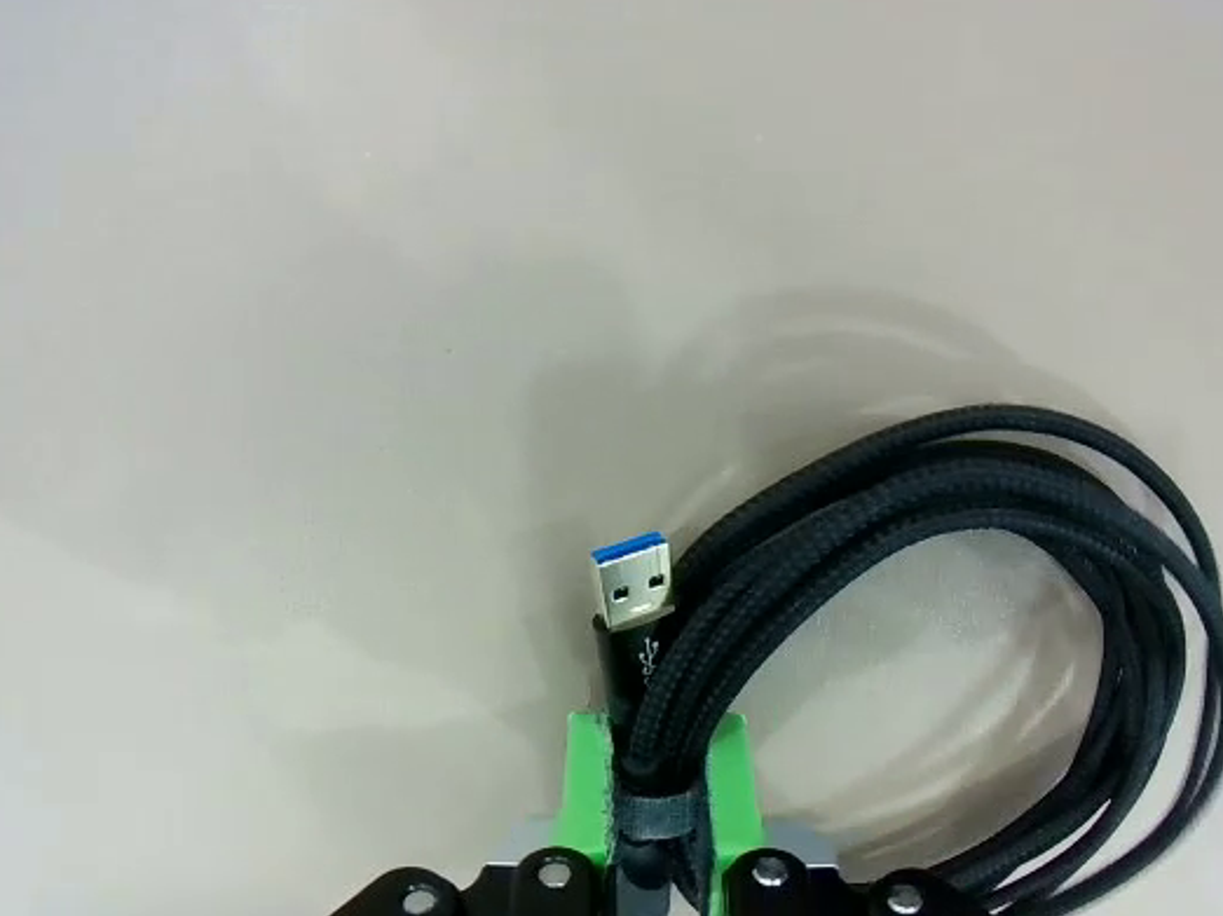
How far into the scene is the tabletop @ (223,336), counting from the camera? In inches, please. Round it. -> The depth is 5 in.
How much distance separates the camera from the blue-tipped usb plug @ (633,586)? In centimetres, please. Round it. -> 13 cm.
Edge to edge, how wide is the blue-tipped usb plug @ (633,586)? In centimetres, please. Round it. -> My estimate is 1 cm.
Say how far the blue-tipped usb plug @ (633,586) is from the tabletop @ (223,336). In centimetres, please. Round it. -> Best guess: 8 cm.
